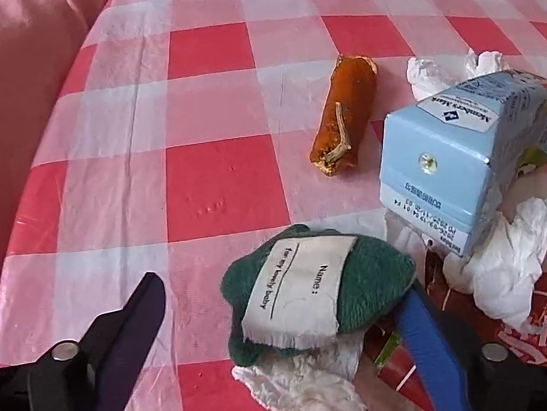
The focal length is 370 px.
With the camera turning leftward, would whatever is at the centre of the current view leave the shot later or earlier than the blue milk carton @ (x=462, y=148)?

Later

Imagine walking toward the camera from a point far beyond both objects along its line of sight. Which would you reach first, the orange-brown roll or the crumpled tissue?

The orange-brown roll

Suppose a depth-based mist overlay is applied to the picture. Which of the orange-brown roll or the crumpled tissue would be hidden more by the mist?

The orange-brown roll

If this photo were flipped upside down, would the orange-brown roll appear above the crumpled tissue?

No

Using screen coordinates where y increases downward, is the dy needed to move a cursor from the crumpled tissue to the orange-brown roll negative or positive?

Negative

